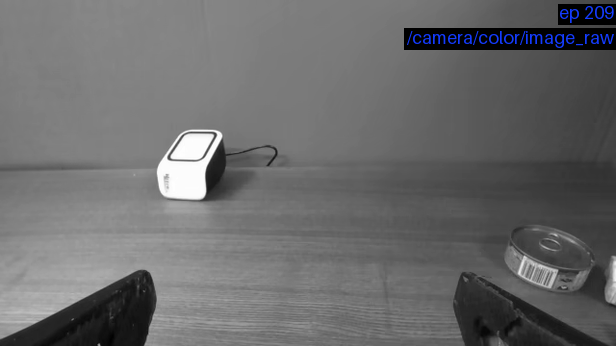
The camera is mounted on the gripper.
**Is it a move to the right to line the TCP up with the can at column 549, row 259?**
yes

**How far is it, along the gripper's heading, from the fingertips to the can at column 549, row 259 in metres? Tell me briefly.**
0.190 meters forward.

